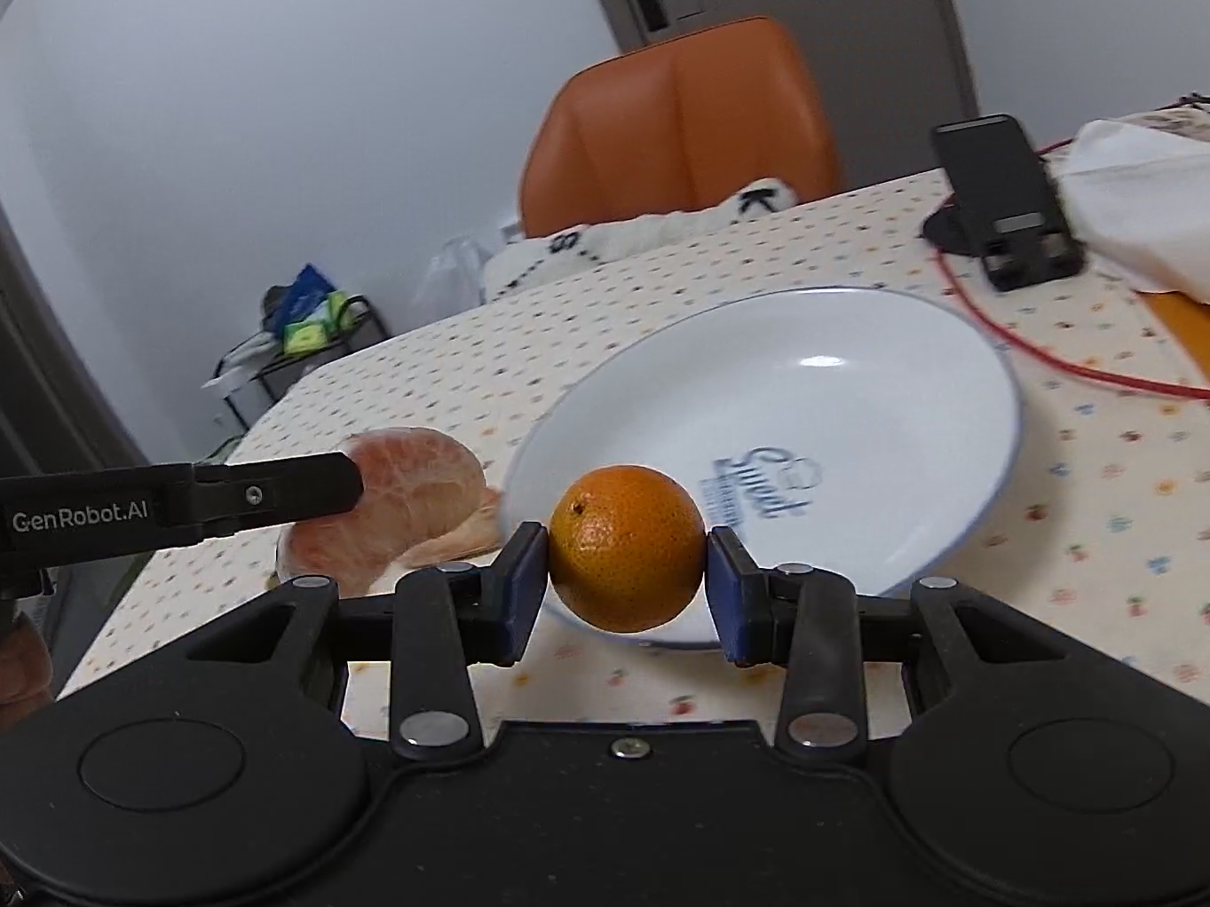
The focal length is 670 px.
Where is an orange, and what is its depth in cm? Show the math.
Position in the image: (627, 549)
Opposite edges: (627, 465), (627, 634)
Apparent size = 634 - 465 = 169 px
True size ≈ 3.5 cm
Depth = focal length × true size / apparent size = 670 × 3.5 / 169 = 13.9 cm
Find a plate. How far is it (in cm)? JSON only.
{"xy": [922, 363], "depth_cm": 25.9}
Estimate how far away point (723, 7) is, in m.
1.46
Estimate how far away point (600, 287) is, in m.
0.54
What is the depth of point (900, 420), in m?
0.26
